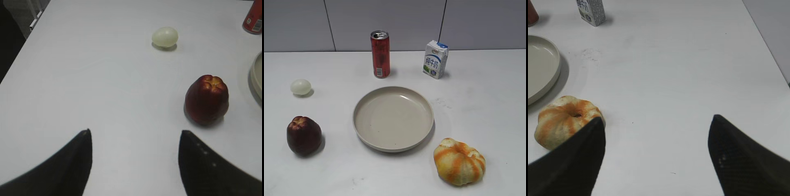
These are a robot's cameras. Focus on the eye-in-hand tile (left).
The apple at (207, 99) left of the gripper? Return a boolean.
false
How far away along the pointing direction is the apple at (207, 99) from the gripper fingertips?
The apple at (207, 99) is 0.197 m ahead.
